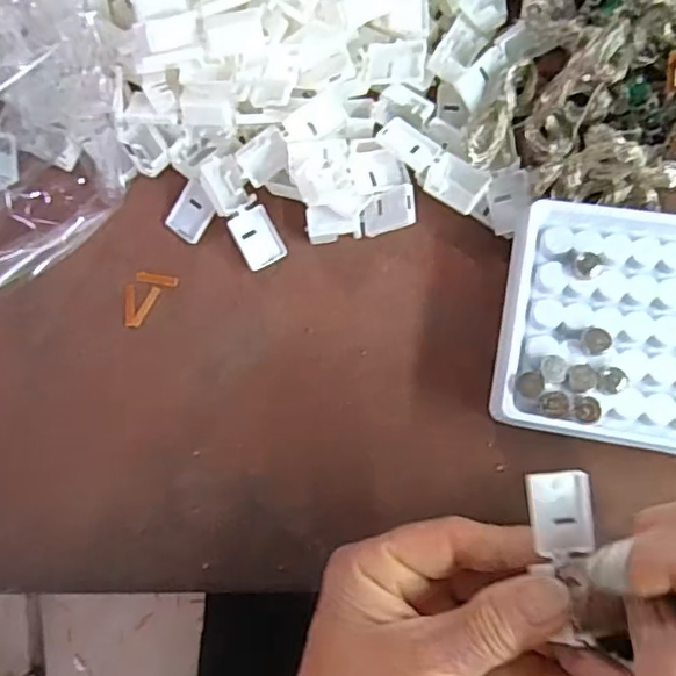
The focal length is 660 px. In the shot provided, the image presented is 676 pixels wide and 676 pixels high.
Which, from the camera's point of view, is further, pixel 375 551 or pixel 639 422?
pixel 639 422

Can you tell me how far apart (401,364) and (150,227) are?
146 mm

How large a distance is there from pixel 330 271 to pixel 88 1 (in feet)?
0.596

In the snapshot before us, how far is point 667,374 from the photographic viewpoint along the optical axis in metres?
0.272

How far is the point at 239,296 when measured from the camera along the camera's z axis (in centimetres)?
32.9

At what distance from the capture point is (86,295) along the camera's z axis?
337 mm

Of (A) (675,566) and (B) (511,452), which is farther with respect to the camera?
(B) (511,452)

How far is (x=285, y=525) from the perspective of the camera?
302 millimetres

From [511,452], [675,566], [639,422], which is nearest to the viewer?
[675,566]

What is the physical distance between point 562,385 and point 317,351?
0.366 ft

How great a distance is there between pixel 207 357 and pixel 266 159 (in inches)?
3.97

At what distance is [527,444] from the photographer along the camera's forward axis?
0.299m

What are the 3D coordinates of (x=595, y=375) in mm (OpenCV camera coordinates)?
(103, 15, 271)

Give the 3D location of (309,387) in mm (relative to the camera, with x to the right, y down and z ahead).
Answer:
(-14, 24, 315)

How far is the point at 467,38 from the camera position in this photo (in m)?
0.325

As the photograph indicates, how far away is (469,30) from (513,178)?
7.7cm

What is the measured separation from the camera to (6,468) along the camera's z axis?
32.1 centimetres

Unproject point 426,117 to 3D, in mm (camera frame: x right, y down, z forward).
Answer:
(42, -105, 319)

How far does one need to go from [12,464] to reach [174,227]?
0.473ft

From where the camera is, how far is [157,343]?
329 mm

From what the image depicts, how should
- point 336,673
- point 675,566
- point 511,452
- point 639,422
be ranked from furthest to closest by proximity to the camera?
point 511,452
point 639,422
point 336,673
point 675,566

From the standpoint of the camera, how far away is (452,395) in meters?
0.308
